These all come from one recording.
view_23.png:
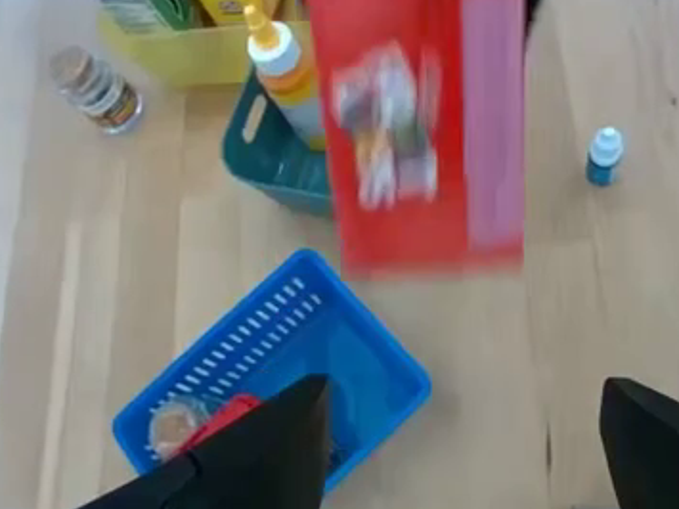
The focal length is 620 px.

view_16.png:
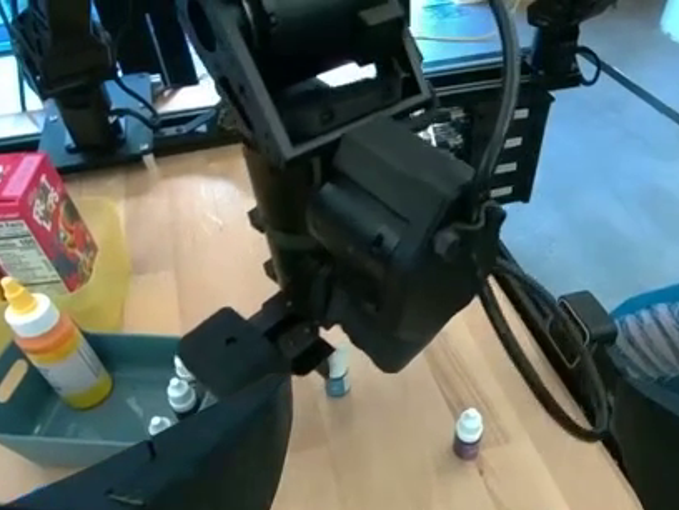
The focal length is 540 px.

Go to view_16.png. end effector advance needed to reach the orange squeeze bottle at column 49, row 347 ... 23.0 cm
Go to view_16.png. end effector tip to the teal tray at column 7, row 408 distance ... 38.9 cm
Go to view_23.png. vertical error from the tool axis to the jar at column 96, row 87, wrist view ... Up: 4.5 cm
